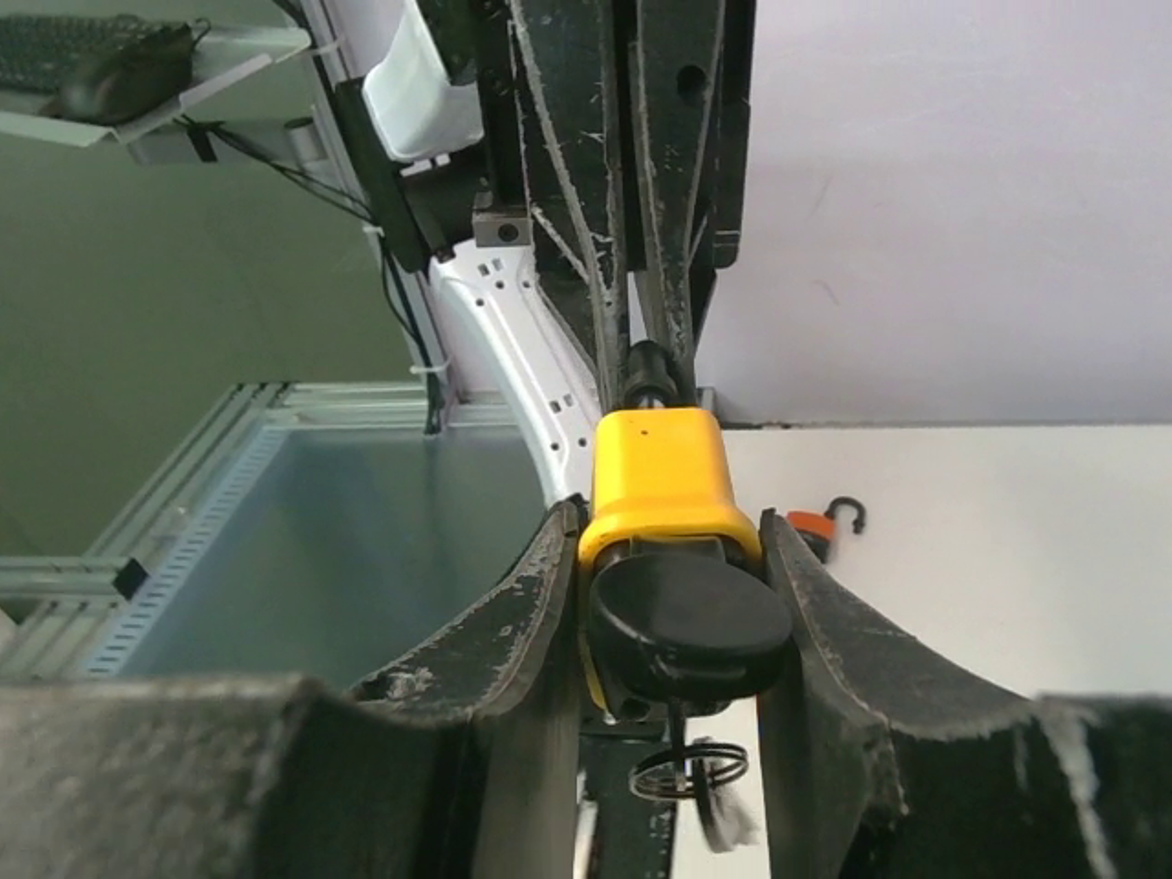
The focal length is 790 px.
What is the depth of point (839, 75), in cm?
64.4
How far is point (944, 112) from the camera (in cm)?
65.4
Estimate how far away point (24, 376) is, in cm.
159.0
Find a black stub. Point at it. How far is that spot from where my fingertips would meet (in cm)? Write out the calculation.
Where the fingertips would meet: at (677, 529), depth ≈ 14.9 cm
Black stub: at (687, 621), depth ≈ 9.3 cm
Ahead = object depth − fingertip depth = 9.3 − 14.9 = -5.6 cm
Right of the fingertips ≈ 0.2 cm
Down from the fingertips ≈ 0.5 cm
Straight-line distance = √(ahead² + right² + down²) = √((-5.6)² + 0.2² + 0.5²) = 5.6 cm
